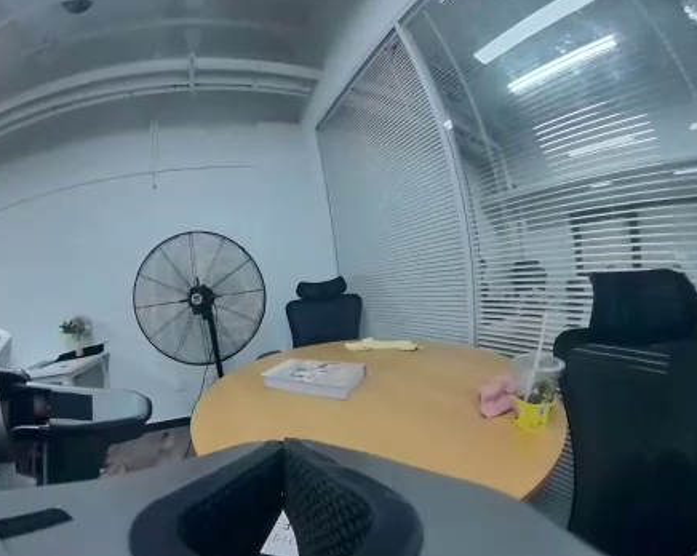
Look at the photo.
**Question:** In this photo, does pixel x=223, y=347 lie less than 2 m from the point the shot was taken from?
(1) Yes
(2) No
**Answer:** 1

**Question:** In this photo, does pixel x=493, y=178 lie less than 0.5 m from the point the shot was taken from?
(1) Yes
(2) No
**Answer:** 2

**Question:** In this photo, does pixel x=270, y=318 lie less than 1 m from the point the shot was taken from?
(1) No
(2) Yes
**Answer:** 1

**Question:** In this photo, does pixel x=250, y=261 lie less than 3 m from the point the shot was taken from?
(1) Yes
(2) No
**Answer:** 1

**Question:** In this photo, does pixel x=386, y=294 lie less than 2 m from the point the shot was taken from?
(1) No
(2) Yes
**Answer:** 2

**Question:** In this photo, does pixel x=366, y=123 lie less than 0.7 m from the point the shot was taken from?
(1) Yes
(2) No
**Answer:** 2

